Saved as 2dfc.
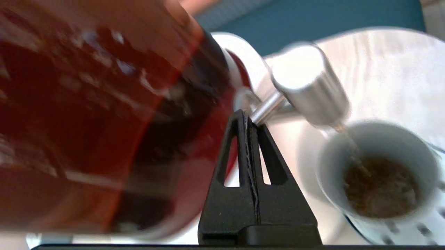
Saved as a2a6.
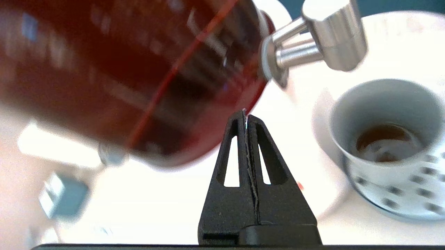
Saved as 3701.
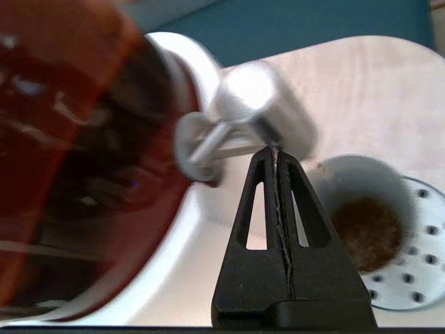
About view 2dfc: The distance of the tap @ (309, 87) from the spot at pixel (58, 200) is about 5.2 inches.
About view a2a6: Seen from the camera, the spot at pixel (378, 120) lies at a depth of 9.8 inches.
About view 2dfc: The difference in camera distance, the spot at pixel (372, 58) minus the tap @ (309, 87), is 10.0 inches.
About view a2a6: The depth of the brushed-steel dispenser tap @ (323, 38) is 5.4 inches.
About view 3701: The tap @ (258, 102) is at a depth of 4.2 inches.
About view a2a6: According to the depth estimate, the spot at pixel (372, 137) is 10.8 inches from the camera.
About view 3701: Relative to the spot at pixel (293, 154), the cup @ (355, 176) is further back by 3.1 inches.
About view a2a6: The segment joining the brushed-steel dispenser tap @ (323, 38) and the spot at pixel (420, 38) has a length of 12.2 inches.
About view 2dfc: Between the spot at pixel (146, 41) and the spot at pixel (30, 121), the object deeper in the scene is the spot at pixel (146, 41).
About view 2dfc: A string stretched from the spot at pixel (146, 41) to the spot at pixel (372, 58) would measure 14.3 inches.
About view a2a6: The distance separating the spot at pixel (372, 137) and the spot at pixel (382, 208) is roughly 3.2 inches.
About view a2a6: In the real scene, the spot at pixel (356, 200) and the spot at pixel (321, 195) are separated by 2.0 inches, point to point.
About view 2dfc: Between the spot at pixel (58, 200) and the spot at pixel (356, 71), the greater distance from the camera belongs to the spot at pixel (356, 71).
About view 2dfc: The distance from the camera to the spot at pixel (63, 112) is 4.0 inches.
